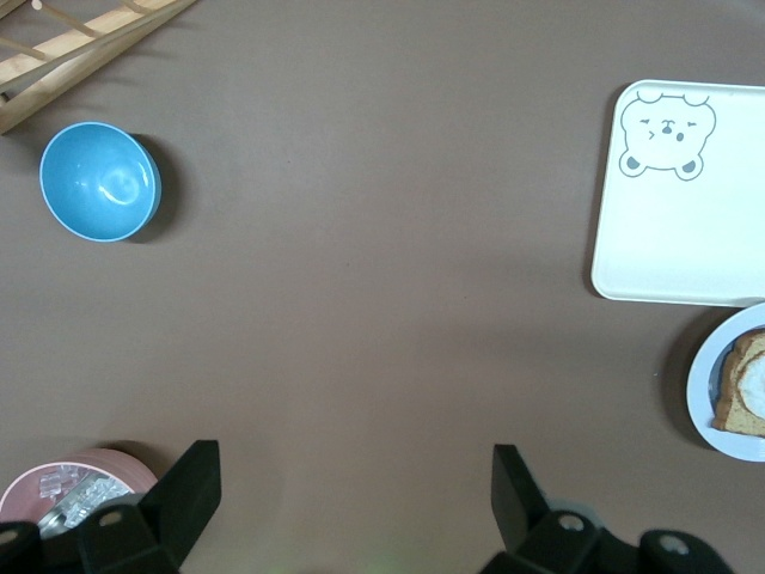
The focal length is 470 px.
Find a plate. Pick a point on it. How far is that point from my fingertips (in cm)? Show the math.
Where the fingertips would meet: at (357, 467), depth ≈ 16.4 cm
Plate: at (681, 238), depth ≈ 58.6 cm
Ahead = object depth - fingertip depth = 58.6 - 16.4 = 42.2 cm
Right of the fingertips ≈ 38.7 cm
Down from the fingertips ≈ -13.1 cm
Total distance = sqrt(ahead^2 + right^2 + down^2) = sqrt(42.2^2 + 38.7^2 + (-13.1)^2) = 58.7 cm
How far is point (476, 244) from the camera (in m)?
0.59
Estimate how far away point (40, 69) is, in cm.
52.7
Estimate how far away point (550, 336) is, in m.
0.61
